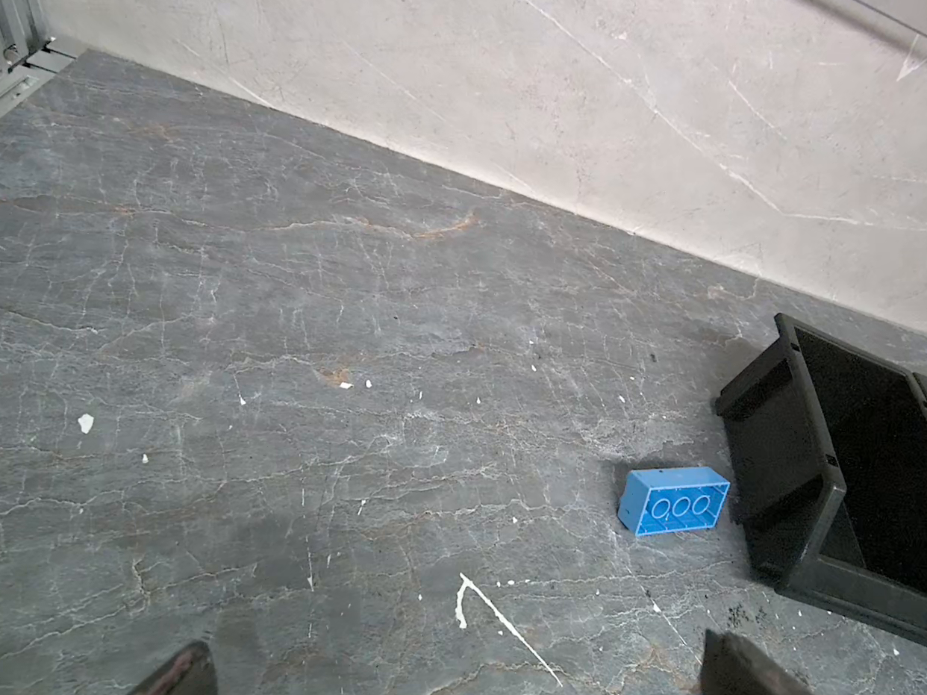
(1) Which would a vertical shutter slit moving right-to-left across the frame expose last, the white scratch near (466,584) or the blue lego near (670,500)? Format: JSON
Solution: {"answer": "the white scratch"}
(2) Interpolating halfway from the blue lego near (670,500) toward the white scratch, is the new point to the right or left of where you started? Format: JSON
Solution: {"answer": "left"}
